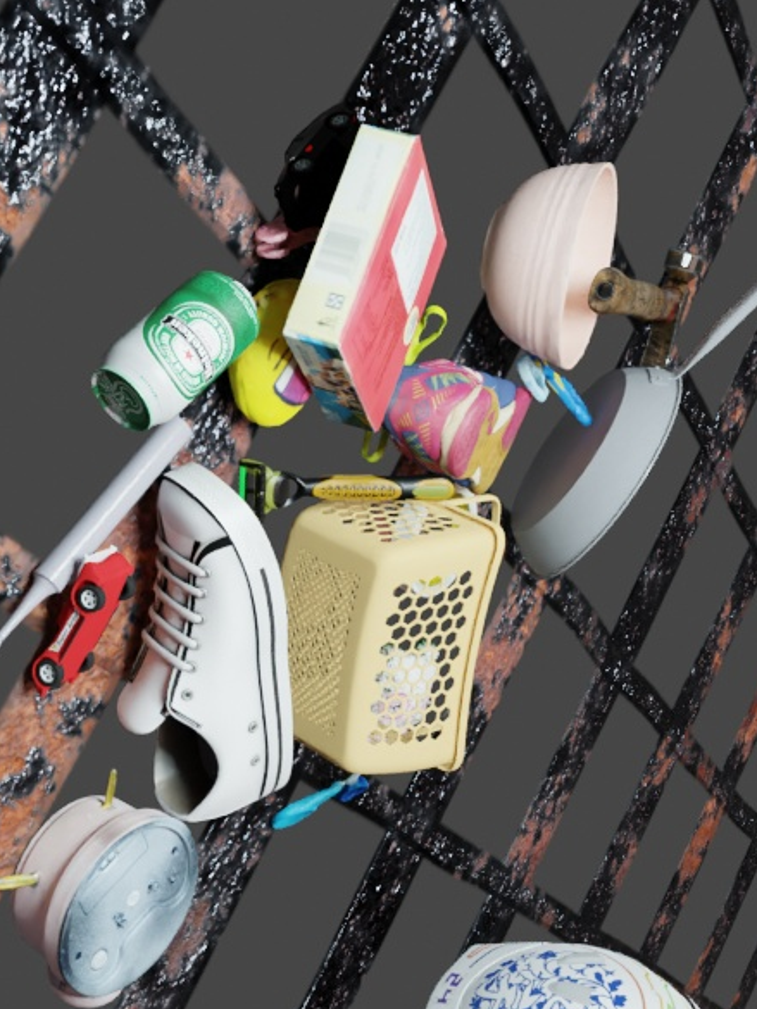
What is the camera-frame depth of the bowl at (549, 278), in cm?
116.3
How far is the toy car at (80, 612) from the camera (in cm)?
91.0
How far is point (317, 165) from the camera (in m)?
0.94
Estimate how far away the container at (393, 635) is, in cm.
111.3
